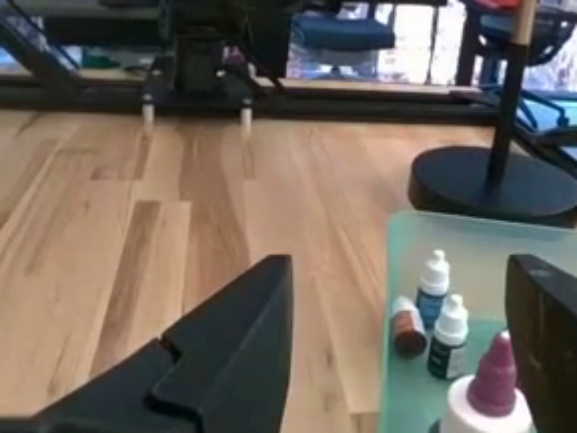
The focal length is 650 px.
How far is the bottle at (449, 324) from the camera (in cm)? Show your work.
Actual span ≈ 4.7 cm
Edges: (443, 378), (454, 294)
Span in the image = √((454 - 443)² + (378 - 294)²) = 85 px
Depth = focal length × actual span / span in the image = 650 × 4.7 / 85 = 35.9 cm
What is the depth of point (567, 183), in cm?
58.0
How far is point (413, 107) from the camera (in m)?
0.799
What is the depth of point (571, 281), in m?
0.092
